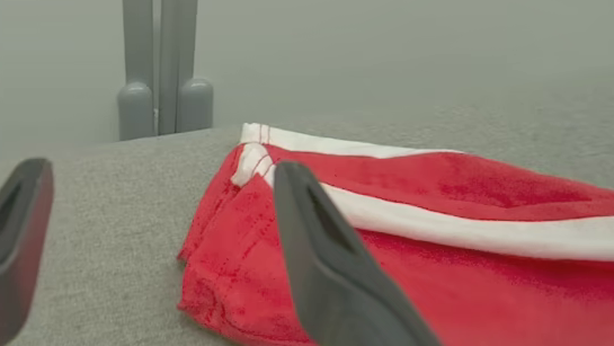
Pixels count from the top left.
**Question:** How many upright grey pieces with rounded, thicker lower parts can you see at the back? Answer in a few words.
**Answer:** Two upright pieces

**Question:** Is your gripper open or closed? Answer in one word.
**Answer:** Open

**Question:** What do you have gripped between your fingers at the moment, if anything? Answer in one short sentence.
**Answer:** I don't have anything gripped between my fingers.

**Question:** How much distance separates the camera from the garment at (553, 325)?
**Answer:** 233 mm

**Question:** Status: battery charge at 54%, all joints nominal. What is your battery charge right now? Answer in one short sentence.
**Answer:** My battery charge is at 54%.

